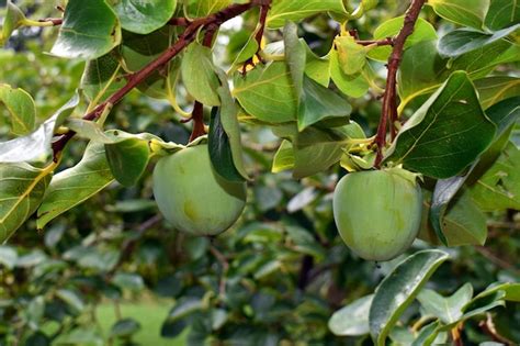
If I'm looking through this camera, how far away is the green leaf at <444, 132> in inches? Roughly is fine.
about 30 inches
Please check if the green leaf at <444, 132>'s width goes beyond 1 inch. (Y/N)
Y
Sanity check: how long is the green persimmon fruit at <196, 193> really in inches? Roughly is fine.
about 3 inches
The green persimmon fruit at <196, 193> is how far from the camera in inches? Roughly is fine.
about 32 inches
